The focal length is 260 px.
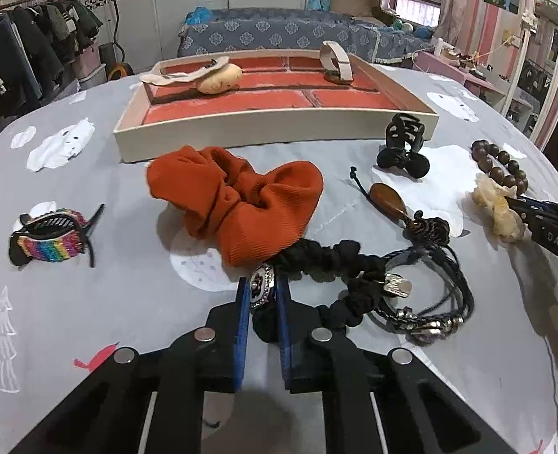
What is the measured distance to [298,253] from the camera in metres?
0.13

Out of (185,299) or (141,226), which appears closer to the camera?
(185,299)

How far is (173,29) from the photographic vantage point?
2363mm

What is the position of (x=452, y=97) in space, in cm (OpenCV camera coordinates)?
(33.6, -24.1, 37.0)

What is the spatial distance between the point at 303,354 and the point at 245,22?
1.63 meters

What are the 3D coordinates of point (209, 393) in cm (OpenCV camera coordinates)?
(-3.0, 7.7, 9.9)

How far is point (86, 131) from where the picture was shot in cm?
24.0

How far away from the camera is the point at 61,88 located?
1.39 metres

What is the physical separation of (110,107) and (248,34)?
1.33m

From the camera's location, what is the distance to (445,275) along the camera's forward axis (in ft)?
0.47

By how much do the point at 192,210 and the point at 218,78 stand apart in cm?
22.1

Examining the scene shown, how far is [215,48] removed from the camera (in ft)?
4.01

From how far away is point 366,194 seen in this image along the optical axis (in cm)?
18.7

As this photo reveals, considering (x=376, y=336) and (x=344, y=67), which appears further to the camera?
(x=344, y=67)

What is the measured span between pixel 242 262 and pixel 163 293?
0.05m

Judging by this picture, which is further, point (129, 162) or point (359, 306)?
point (129, 162)

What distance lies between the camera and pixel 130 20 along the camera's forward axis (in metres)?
2.06

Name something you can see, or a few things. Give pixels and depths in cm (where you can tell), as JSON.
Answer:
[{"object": "orange ribbed scrunchie", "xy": [237, 201], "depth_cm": 13.0}, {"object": "knotted cord", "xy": [389, 201]}, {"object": "red brick-pattern floor", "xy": [269, 101], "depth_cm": 28.0}, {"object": "silver rhinestone charm", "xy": [262, 285]}, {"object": "rainbow-striped hair clip", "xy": [48, 239], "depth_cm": 12.5}]
